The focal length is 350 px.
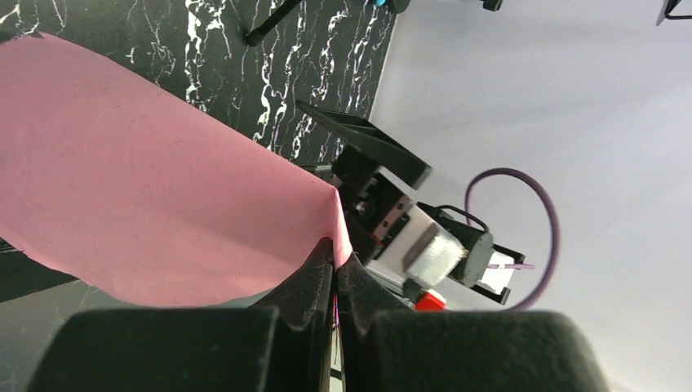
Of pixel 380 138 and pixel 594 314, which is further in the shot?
pixel 594 314

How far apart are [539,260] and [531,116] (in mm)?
318

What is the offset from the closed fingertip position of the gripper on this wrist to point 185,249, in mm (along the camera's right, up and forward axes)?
(-73, -7, 23)

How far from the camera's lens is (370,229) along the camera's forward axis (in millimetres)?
318

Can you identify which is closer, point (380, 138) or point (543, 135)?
point (380, 138)

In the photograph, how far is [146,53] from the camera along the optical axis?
385 millimetres

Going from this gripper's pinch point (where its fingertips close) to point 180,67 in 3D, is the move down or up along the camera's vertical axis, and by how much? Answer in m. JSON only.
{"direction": "up", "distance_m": 0.178}

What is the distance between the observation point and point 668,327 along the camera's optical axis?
68.3 cm

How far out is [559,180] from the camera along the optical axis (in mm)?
745

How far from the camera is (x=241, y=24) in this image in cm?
47.4

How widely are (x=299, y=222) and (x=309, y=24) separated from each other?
1.736ft

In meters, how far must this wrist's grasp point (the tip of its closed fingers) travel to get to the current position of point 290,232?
0.020

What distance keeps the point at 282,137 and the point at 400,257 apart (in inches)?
15.83

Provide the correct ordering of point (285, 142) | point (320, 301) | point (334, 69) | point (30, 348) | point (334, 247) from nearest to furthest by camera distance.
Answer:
point (320, 301)
point (334, 247)
point (30, 348)
point (285, 142)
point (334, 69)

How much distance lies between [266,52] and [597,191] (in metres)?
0.695

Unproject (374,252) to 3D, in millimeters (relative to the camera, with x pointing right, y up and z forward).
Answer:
(30, -45, 301)

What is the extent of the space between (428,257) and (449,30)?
74.0cm

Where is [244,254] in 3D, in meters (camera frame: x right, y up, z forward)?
(-0.044, -0.026, 0.164)

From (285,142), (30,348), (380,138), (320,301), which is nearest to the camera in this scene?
(320,301)

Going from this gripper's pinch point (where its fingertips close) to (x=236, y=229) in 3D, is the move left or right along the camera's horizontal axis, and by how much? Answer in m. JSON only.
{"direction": "left", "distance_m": 0.045}

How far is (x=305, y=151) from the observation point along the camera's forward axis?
0.709 m

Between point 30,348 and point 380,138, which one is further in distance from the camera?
point 30,348

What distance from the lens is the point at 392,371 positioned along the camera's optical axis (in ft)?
0.099

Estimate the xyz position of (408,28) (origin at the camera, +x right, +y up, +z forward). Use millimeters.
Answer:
(170, 424, 869)

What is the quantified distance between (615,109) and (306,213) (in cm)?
79.3

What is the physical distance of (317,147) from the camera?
29.11 inches

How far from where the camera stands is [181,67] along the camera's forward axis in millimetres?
424
